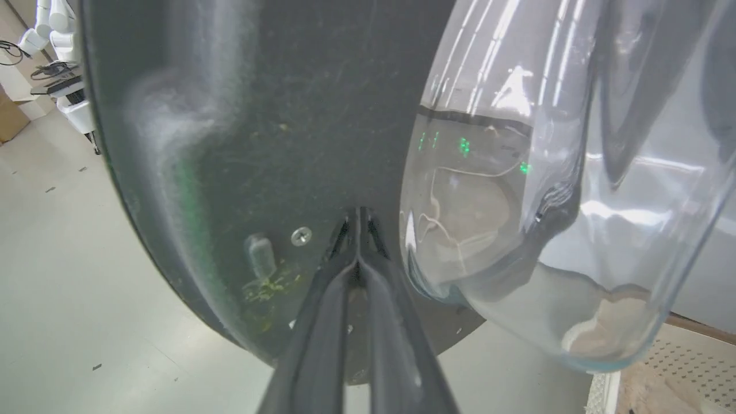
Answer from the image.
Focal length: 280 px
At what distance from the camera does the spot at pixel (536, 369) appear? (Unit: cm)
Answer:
I'd estimate 47.9cm.
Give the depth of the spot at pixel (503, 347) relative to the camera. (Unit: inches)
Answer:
Somewhere near 20.3in.
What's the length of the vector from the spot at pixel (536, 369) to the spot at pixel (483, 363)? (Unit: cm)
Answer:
That's roughly 8.8cm.
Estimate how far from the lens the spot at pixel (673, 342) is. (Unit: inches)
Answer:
Roughly 14.4in.
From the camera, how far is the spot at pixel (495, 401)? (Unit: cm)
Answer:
About 46.0cm from the camera.
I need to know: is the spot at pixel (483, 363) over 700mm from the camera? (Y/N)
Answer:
N
